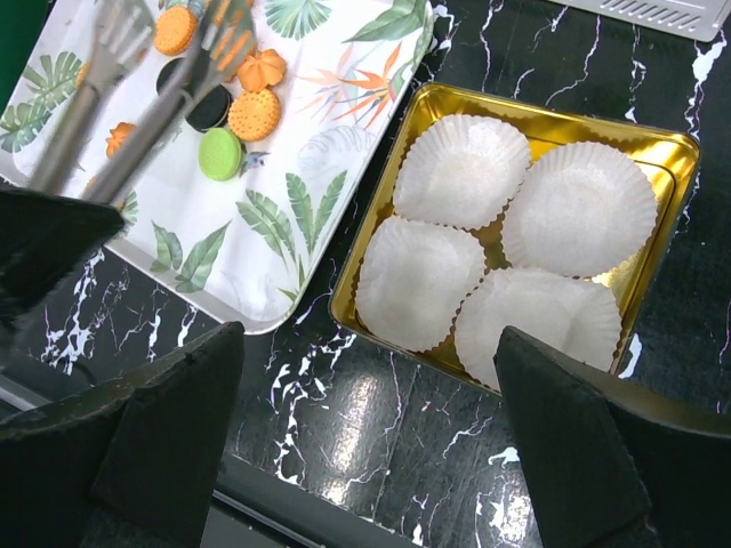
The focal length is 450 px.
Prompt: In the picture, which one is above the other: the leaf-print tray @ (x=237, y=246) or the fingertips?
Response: In the picture, the leaf-print tray @ (x=237, y=246) is above the fingertips.

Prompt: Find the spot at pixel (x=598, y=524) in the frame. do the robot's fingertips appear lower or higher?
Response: The robot's fingertips are higher in the frame.

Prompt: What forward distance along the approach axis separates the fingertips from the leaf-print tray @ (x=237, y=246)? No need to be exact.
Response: Approx. 186 millimeters.

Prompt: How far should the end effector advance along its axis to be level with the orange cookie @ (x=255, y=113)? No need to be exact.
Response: 270 millimeters along the approach axis.

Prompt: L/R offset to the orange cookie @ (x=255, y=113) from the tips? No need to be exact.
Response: Roughly 95 millimeters to the left.

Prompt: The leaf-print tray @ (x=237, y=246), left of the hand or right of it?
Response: Left for the leaf-print tray @ (x=237, y=246).

